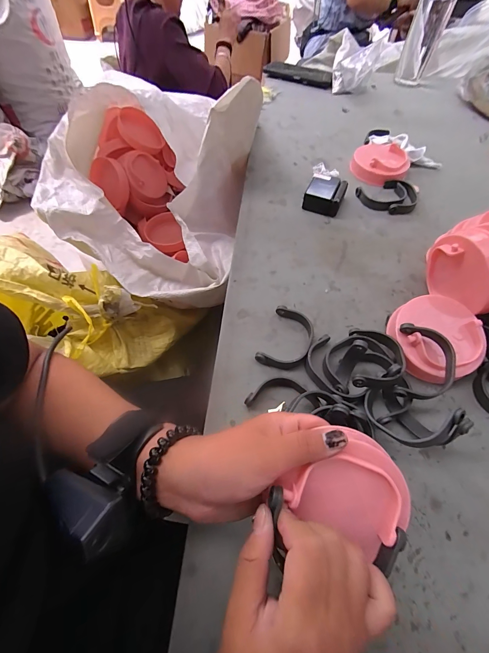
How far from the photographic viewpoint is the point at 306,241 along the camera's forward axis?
0.437 m

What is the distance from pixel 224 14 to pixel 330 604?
1.730 metres

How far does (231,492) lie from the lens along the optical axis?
0.566ft

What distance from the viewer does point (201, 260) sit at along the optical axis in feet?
1.553

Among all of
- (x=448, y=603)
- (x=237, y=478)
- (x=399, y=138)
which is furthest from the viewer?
(x=399, y=138)

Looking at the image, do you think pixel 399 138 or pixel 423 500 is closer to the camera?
pixel 423 500

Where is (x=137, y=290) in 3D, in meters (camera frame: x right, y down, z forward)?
(-0.159, -0.052, 0.445)

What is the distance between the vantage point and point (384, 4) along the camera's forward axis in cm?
140.2

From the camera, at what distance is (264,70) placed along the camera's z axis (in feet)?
2.457

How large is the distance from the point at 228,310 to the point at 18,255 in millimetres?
305

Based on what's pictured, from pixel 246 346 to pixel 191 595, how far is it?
223 mm

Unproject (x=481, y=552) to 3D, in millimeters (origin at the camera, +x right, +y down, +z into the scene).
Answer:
(195, 186, 233)

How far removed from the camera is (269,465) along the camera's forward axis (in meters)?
0.175

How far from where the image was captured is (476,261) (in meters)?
0.312

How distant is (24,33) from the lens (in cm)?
159.1

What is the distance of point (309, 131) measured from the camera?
617 millimetres

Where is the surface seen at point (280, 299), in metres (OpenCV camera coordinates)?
(0.045, -0.033, 0.379)

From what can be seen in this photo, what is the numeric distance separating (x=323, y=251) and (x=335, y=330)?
0.133 m

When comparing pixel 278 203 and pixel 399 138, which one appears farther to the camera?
pixel 399 138

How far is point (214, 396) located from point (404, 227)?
15.13 inches

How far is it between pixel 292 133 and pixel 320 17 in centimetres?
148.5

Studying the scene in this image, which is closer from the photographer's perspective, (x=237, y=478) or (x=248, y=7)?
(x=237, y=478)

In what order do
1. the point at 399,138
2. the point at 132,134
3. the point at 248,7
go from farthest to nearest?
the point at 248,7
the point at 132,134
the point at 399,138
